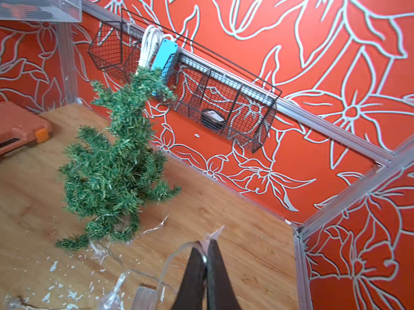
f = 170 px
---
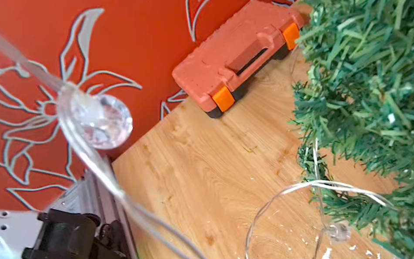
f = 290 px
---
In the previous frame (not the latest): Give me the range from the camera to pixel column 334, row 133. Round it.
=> 57 cm.
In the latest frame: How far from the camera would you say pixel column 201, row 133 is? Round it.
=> 61 cm.
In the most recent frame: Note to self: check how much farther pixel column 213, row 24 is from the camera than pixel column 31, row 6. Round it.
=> 14 cm.
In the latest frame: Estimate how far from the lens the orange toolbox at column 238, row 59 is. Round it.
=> 60 cm.
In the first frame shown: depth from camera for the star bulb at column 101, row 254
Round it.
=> 44 cm.
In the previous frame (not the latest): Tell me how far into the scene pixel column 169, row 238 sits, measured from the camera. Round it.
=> 53 cm.
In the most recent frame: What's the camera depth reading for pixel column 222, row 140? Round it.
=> 56 cm.
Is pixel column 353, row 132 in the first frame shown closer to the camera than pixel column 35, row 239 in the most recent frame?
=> No.
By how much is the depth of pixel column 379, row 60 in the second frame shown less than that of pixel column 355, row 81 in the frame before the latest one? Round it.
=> 37 cm.
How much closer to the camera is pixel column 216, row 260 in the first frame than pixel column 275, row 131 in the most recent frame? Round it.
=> 42 cm.
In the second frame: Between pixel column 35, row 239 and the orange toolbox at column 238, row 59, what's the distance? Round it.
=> 44 cm.
